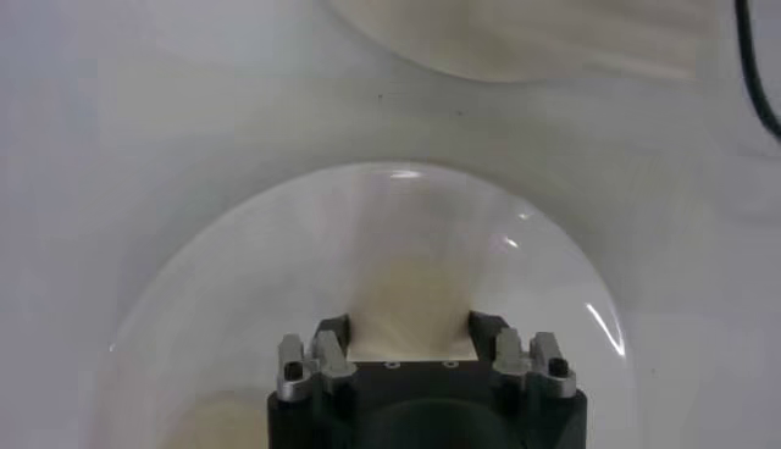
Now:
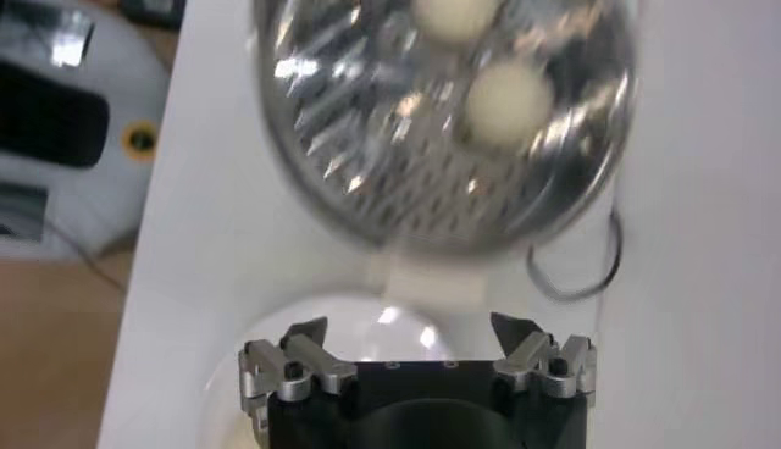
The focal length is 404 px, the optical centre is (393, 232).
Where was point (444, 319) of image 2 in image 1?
[576, 224]
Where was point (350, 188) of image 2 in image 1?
out of view
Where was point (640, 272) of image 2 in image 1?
out of view
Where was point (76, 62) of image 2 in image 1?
out of view
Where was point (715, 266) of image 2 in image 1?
out of view
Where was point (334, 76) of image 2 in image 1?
out of view
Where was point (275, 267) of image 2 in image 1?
[252, 120]
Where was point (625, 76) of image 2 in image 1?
out of view
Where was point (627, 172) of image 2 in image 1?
out of view
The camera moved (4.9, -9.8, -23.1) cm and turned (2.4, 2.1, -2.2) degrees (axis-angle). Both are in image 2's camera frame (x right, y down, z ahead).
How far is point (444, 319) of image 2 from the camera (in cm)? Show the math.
In image 1: (576, 224)
Lens distortion: small
With the camera's turn undone = (576, 224) rotated by (-2.4, -2.1, 2.2) degrees = (558, 248)
Shift in x = 558 − 444 = 114 px
Pixels from centre = 558 − 393 = 165 px
Depth = (focal length × move right − pixels from centre × move ahead) ÷ shift = (404 × 4.9 − 165 × (-23.1)) ÷ 114 = (1979.6 − (-3811.5)) ÷ 114 = 5791.1 ÷ 114 = 50.8 cm
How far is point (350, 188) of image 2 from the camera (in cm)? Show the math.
In image 1: out of view, so can't triangulate
Depth by eye ≈ 33.5 cm
